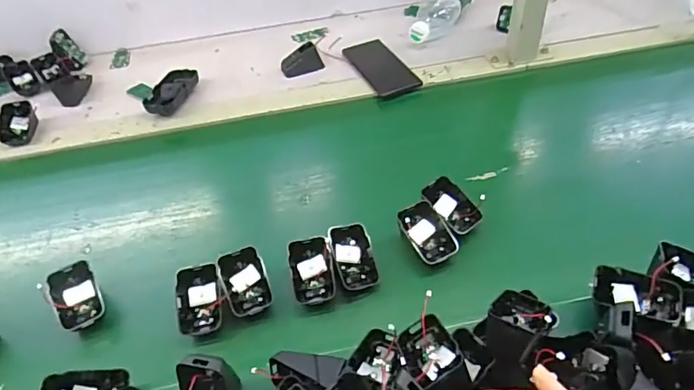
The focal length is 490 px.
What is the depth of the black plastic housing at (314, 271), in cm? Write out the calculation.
Edge pixels: (306, 239), (318, 304)
Actual size across the line of sight ≈ 7.0 cm
Size in pixels = √((318 − 306)² + (304 − 239)²) = 66 px
Depth = focal length × actual size ÷ size in pixels = 490 × 7.0 ÷ 66 = 52.0 cm
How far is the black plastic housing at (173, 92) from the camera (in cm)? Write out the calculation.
Edge pixels: (150, 113), (194, 69)
Actual size across the line of sight ≈ 10.0 cm
Size in pixels = √((194 − 150)² + (113 − 69)²) = 62 px
Depth = focal length × actual size ÷ size in pixels = 490 × 10.0 ÷ 62 = 79.0 cm
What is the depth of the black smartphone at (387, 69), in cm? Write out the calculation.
Edge pixels: (342, 49), (422, 84)
Actual size across the line of sight ≈ 14.4 cm
Size in pixels = √((422 − 342)² + (84 − 49)²) = 87 px
Depth = focal length × actual size ÷ size in pixels = 490 × 14.4 ÷ 87 = 81.1 cm
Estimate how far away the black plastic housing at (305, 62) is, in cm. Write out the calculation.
Edge pixels: (281, 70), (318, 52)
Actual size across the line of sight ≈ 6.9 cm
Size in pixels = √((318 − 281)² + (70 − 52)²) = 41 px
Depth = focal length × actual size ÷ size in pixels = 490 × 6.9 ÷ 41 = 82.5 cm
